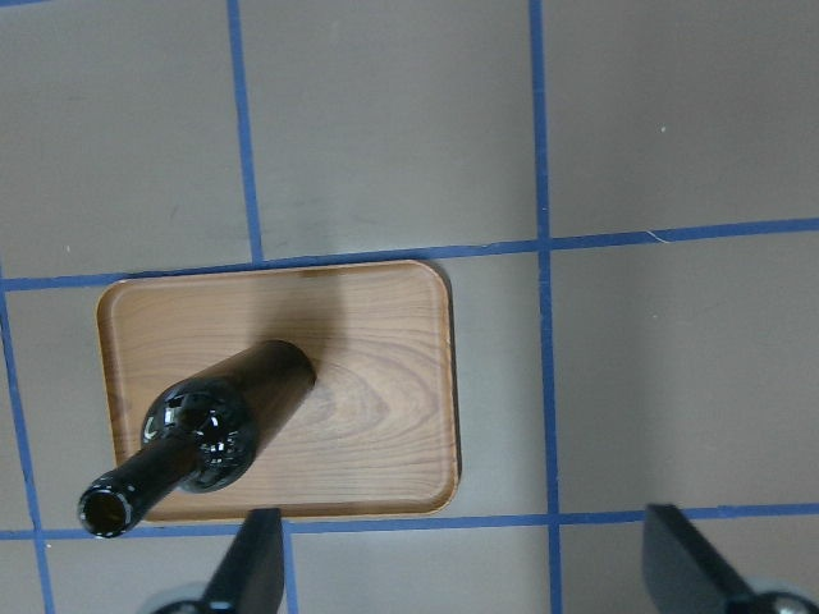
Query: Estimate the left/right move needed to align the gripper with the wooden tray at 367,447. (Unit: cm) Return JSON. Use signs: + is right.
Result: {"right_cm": -5.3}
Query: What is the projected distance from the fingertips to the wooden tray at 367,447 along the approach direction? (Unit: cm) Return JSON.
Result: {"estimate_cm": 35.3}
